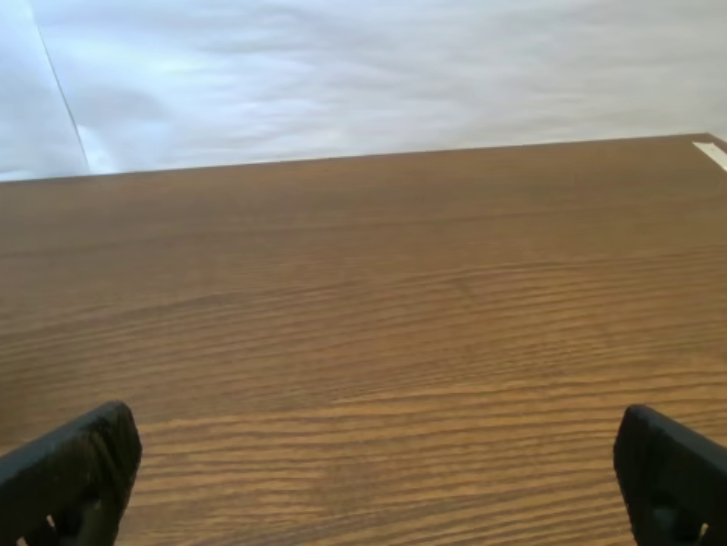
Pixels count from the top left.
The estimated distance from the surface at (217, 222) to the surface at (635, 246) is 39.7 cm.
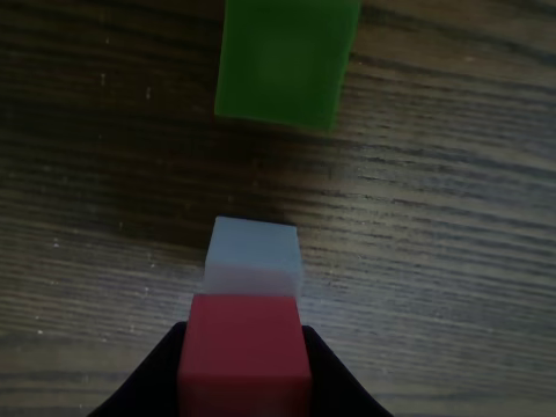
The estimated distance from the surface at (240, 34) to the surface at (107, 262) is 9.0 cm.
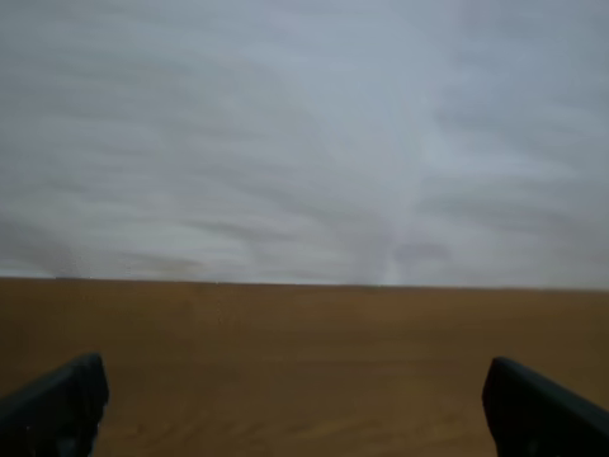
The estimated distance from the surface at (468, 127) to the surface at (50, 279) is 68.5 cm.
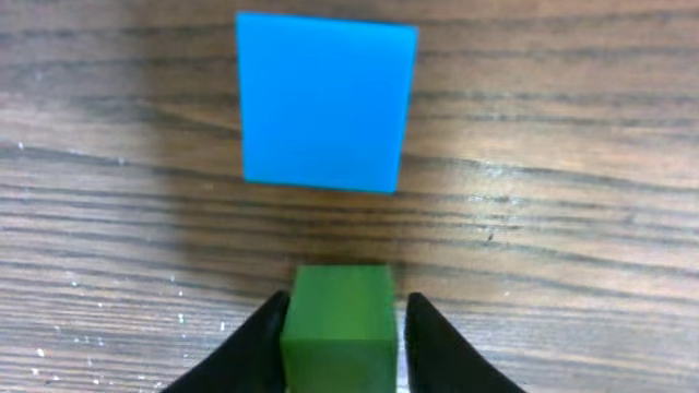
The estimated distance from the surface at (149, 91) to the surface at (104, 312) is 7.5 cm.
